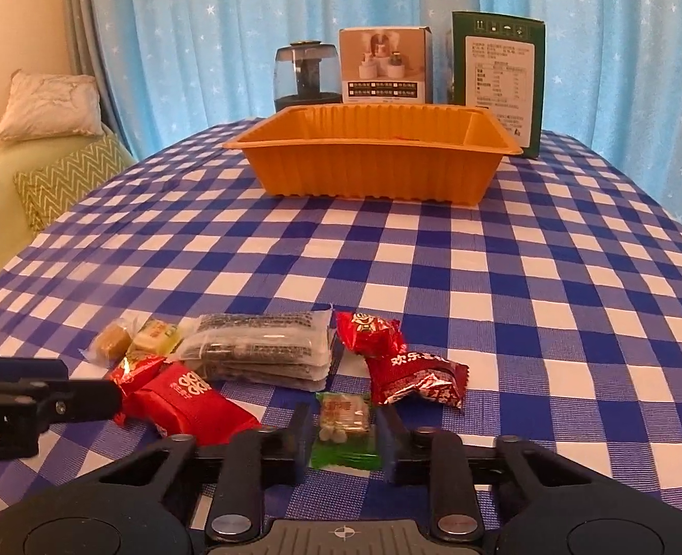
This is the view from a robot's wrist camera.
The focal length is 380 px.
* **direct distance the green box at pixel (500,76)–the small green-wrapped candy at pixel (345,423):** 0.490 m
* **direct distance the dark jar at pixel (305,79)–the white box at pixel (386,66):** 0.172 m
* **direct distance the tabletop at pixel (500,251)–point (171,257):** 0.273 m
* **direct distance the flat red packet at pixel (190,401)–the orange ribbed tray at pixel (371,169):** 0.260 m
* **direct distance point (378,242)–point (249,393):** 0.166 m
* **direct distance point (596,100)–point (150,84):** 1.366 m
